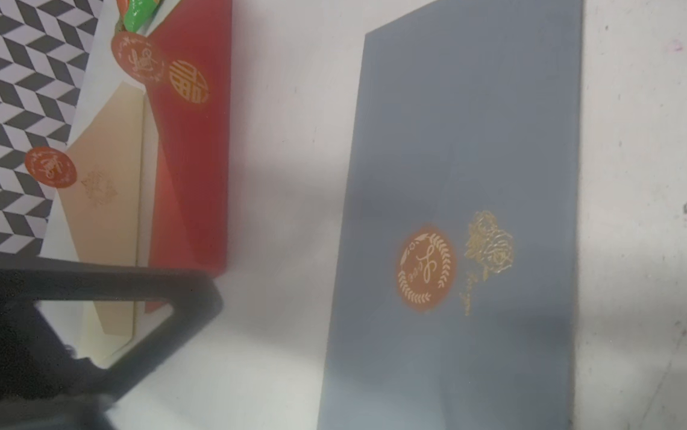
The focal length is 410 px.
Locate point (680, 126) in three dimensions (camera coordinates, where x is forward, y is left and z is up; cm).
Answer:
(9.4, -9.1, 2.3)

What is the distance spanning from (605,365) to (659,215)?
41 mm

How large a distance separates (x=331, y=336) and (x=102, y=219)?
0.24 meters

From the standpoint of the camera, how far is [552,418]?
0.10 meters

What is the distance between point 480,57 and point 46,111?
63.9cm

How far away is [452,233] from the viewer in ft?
0.47

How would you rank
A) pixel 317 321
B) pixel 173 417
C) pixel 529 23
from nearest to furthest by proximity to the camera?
pixel 529 23 < pixel 317 321 < pixel 173 417

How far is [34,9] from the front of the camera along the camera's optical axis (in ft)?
2.02

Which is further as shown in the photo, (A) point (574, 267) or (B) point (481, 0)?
(B) point (481, 0)

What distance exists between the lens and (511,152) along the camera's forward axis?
13.1 cm

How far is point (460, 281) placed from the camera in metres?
0.14

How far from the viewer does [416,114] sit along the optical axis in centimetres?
16.9

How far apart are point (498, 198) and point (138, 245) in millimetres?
312

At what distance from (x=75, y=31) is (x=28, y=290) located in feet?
2.00

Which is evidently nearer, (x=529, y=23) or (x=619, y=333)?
(x=619, y=333)

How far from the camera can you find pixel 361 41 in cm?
20.7

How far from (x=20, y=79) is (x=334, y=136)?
569 mm

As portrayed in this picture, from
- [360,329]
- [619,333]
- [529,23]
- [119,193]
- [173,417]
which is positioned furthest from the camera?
[119,193]

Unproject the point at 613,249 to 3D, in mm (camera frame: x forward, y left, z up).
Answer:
(101, -76, -9)

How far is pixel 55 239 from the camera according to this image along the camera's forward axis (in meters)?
0.58

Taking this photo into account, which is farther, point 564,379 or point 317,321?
point 317,321

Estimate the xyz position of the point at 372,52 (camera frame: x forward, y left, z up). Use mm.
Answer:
(198, -16, 72)

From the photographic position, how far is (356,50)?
8.23 inches
